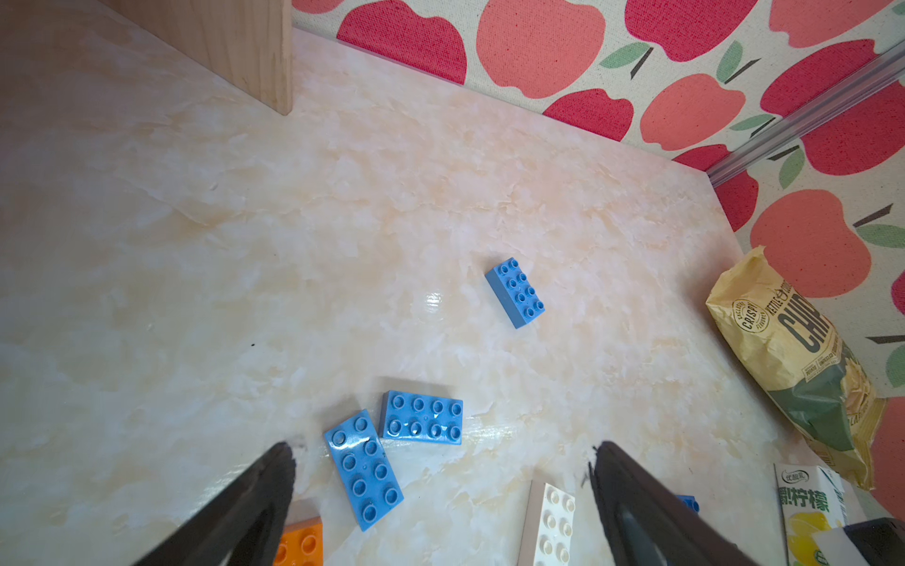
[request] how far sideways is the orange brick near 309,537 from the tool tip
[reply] Something like 8.4 cm left.
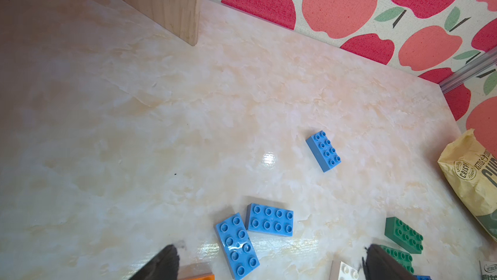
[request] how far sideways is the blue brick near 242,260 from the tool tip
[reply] Something like 3.7 cm left.
